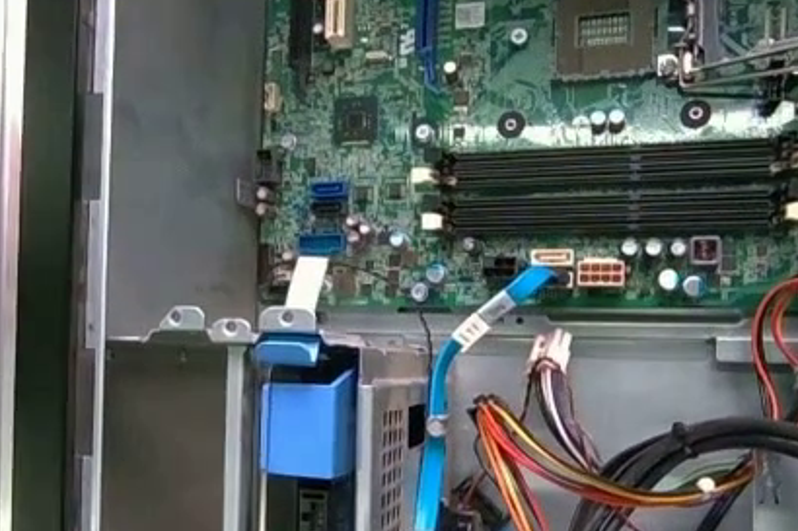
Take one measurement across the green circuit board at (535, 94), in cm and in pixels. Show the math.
True size ~ 23.2 cm
Edges: (265, 90), (794, 98)
Size in the image = sqrt((794 - 265)**2 + (98 - 90)**2) = 529 px
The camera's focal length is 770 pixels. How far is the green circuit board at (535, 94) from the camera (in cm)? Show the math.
Distance = focal length * true size / size in the image = 770 * 23.2 / 529 = 33.8 cm
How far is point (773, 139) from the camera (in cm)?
30.3
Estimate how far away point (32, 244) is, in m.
0.23
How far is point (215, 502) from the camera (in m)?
0.35
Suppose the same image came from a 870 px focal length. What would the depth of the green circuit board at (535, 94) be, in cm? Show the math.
Distance = focal length * true size / size in the image = 870 * 23.2 / 529 = 38.2 cm
